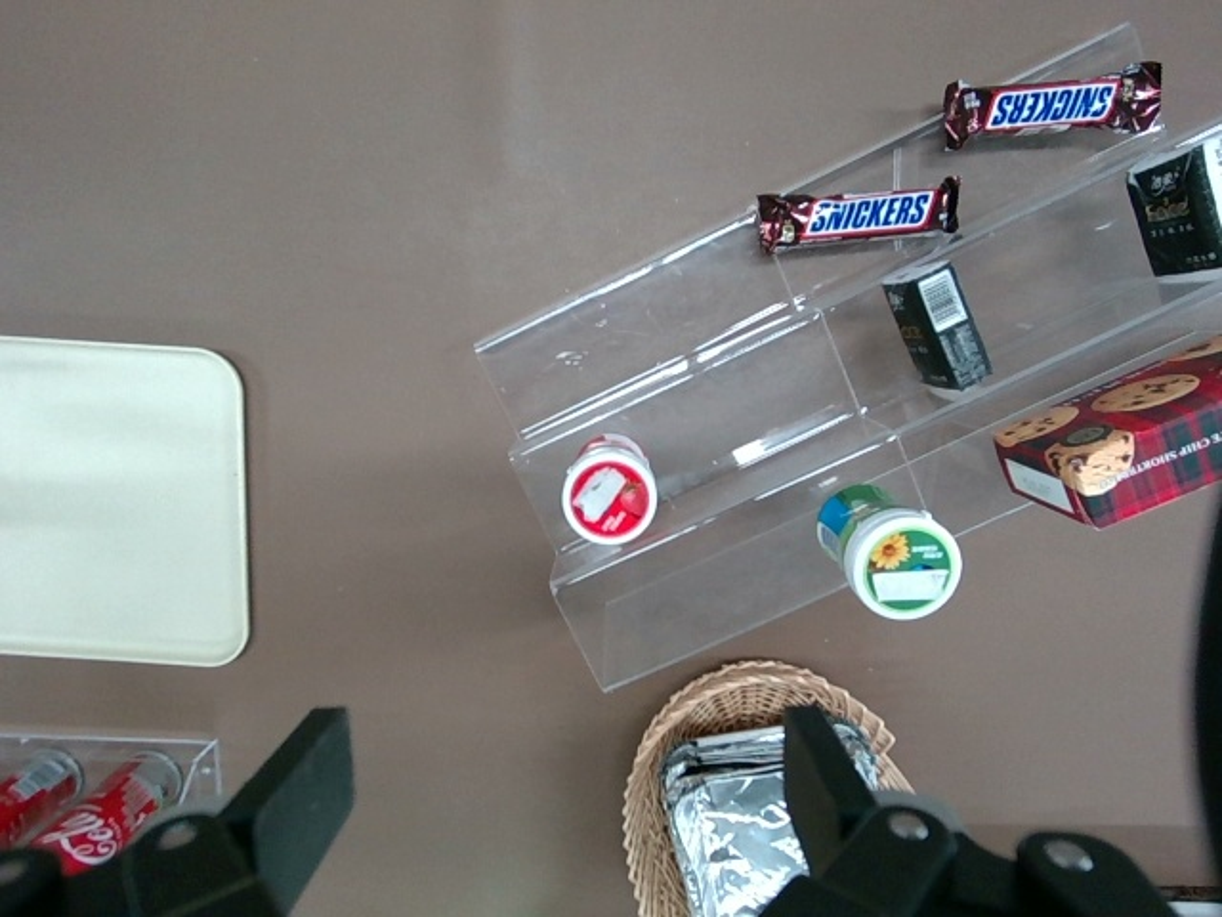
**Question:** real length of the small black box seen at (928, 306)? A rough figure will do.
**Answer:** 8 centimeters.

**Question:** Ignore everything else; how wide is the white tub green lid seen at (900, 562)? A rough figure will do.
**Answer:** 5 centimeters.

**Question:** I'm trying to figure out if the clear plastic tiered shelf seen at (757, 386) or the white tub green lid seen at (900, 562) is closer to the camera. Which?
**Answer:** The white tub green lid.

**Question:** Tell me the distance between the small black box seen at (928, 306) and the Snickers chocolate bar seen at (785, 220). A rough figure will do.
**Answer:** 12 centimeters.

